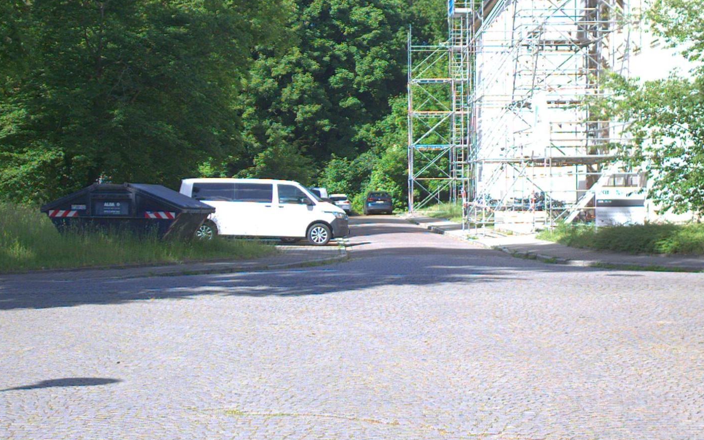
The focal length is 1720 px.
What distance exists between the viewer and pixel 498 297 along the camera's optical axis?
22039mm

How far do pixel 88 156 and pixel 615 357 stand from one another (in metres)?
56.0

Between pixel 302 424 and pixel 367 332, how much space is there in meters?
6.64

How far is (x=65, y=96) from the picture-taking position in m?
68.0

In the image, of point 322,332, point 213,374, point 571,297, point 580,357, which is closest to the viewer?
point 213,374

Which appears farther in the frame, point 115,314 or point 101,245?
point 101,245

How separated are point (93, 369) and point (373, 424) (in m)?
4.21

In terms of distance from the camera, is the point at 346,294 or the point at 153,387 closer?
the point at 153,387

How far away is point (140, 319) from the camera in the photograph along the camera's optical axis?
19.1 metres

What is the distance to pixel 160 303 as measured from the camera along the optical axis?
21584 millimetres

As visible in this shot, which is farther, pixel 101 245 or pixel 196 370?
pixel 101 245

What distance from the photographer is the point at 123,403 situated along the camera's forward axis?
11.9 meters

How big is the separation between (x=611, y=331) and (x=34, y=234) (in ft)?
64.4

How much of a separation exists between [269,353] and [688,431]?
17.6 ft

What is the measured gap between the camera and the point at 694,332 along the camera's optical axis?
17365 mm

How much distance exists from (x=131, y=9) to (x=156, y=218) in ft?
118

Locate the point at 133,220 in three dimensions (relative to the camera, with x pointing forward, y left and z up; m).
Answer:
(36.78, 4.69, 0.00)

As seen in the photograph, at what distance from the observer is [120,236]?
36.3 metres

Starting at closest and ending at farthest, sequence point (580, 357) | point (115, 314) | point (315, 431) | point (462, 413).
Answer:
1. point (315, 431)
2. point (462, 413)
3. point (580, 357)
4. point (115, 314)

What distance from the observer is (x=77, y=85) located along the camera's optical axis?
65.2 meters

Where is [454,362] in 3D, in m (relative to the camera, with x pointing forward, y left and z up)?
(14.46, -0.86, -1.19)

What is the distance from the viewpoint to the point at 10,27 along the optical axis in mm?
51965

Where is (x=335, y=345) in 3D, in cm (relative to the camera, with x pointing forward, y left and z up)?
(1595, 15, -116)
